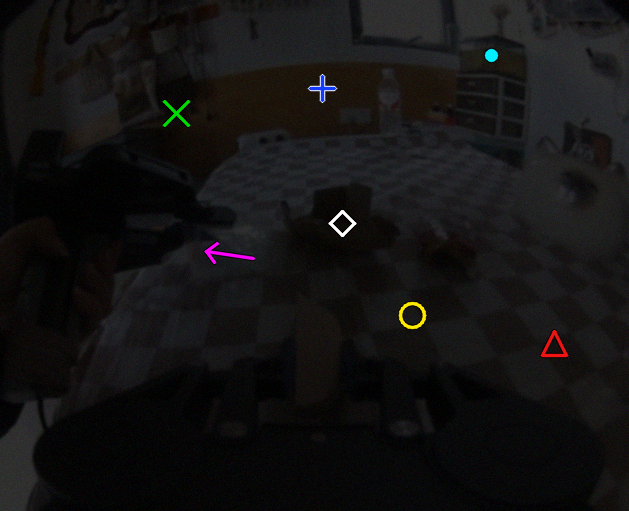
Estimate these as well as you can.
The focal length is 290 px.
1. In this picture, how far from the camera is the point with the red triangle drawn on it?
15.5 cm.
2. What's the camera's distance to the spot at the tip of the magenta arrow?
24.1 cm.
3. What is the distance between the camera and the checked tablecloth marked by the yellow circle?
19.9 cm.
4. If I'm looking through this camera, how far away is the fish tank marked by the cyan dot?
83.4 cm.
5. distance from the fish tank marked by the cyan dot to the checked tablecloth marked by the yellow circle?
133.5 cm.
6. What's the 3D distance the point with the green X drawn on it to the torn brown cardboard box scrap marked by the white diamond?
152.1 cm.
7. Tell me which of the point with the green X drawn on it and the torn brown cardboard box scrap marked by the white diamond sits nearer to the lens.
The torn brown cardboard box scrap marked by the white diamond.
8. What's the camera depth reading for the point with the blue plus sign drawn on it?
132.8 cm.
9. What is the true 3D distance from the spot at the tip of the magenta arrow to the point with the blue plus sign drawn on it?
145.3 cm.
